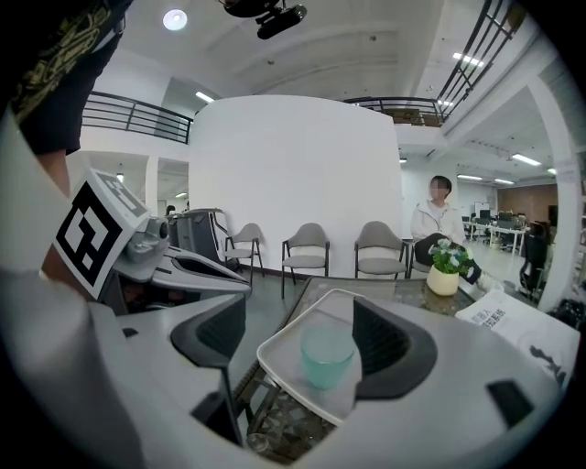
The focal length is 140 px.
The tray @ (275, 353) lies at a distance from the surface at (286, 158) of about 1.91 meters.
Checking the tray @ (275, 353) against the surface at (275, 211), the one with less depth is the tray @ (275, 353).
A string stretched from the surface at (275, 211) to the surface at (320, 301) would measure 1.61 meters.
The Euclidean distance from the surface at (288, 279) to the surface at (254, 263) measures 0.62 meters.
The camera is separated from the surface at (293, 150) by 1.65 meters.
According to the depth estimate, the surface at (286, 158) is 1.70 meters from the camera.
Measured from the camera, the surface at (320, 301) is 0.37 meters away.
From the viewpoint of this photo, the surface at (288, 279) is 1.90 meters away.
